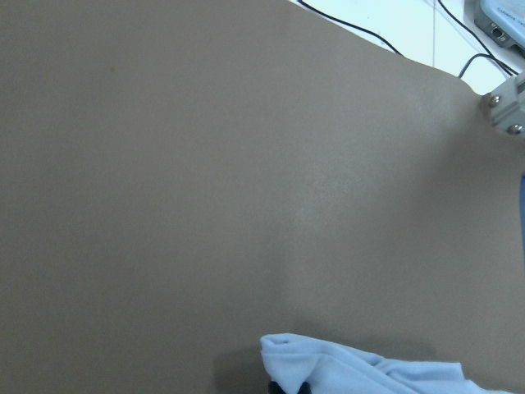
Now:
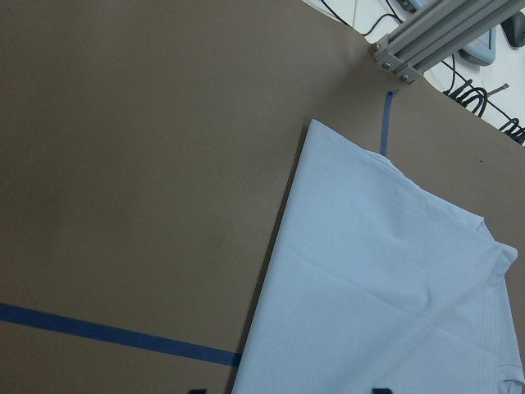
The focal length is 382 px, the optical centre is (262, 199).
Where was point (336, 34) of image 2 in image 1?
[421, 86]
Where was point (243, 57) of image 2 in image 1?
[253, 141]
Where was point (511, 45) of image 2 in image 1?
out of view
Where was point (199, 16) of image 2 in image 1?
[172, 77]
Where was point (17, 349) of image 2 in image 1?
out of view
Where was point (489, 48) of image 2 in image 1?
out of view
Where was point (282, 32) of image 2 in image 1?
[327, 90]
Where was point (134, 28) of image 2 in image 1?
[32, 108]
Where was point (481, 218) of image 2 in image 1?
out of view
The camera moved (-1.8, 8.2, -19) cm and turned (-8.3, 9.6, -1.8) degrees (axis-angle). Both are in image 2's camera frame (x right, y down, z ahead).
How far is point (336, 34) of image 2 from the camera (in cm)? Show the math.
Same point in image 1: (421, 86)
Lens distortion: small
Without the rotation = (421, 86) rotated by (8.3, -9.6, 1.8) degrees = (361, 35)
Shift in x = 361 - 336 = 25 px
Pixels from centre = 361 - 262 = 99 px
Depth = (focal length * move right - pixels from centre * move ahead) / shift = (382 * (-1.8) - 99 * (-19)) / 25 = (-687.6 - (-1881)) / 25 = 1193.4 / 25 = 47.7 cm
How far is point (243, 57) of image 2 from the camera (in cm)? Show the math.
Same point in image 1: (253, 141)
Lens distortion: small
Without the rotation = (253, 141) rotated by (8.3, -9.6, 1.8) degrees = (189, 80)
Shift in x = 189 - 243 = -54 px
Pixels from centre = 189 - 262 = -73 px
Depth = (focal length * move right - pixels from centre * move ahead) / shift = (382 * (-1.8) - (-73) * (-19)) / (-54) = (-687.6 - 1387) / (-54) = -2074.6 / (-54) = 38.4 cm
